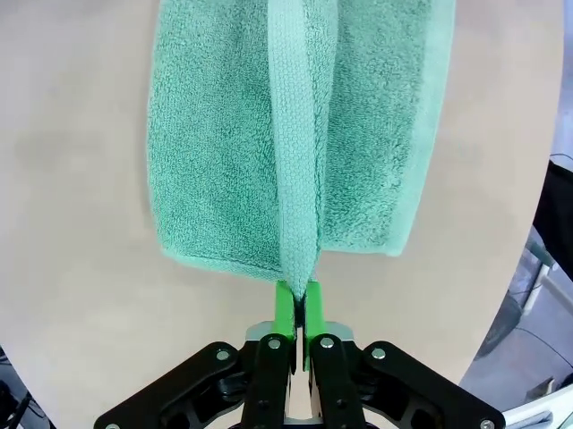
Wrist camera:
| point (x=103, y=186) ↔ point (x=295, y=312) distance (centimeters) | 16.7 |
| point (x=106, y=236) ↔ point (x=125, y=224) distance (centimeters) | 2.2 |
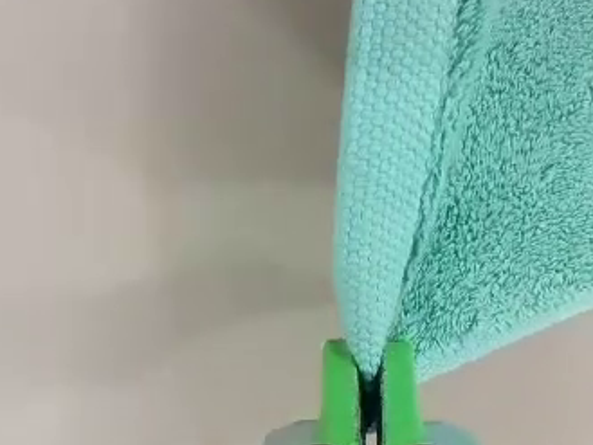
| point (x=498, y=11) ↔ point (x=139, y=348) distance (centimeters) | 15.3 |
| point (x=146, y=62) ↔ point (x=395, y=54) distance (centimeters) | 8.0 |
